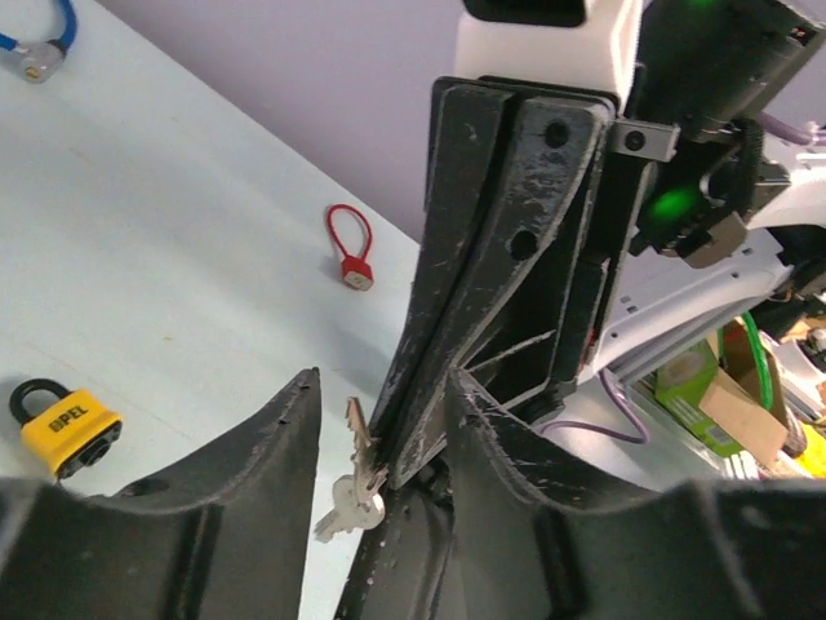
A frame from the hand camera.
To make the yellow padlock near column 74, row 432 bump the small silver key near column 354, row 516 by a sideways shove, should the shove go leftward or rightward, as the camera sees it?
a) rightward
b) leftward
a
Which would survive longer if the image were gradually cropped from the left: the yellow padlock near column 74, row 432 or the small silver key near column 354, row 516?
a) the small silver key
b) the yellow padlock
a
